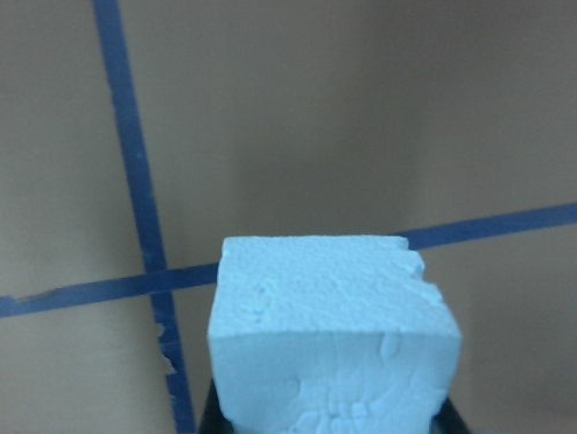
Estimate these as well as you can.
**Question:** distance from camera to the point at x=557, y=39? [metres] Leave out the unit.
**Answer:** 0.230

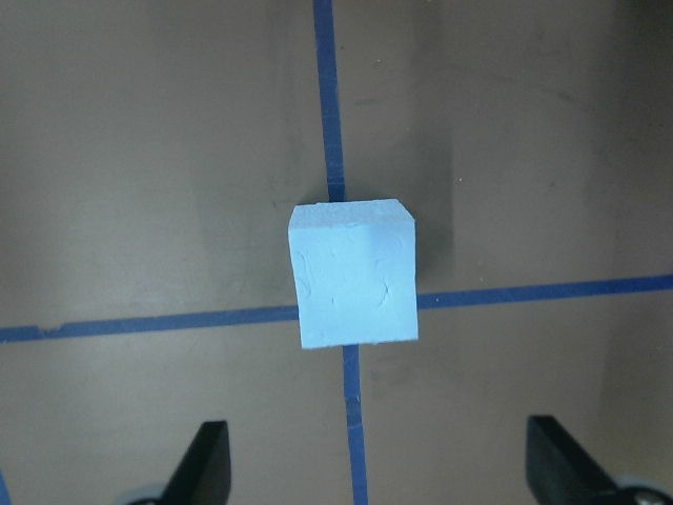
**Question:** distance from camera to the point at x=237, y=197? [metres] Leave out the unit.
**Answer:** 0.279

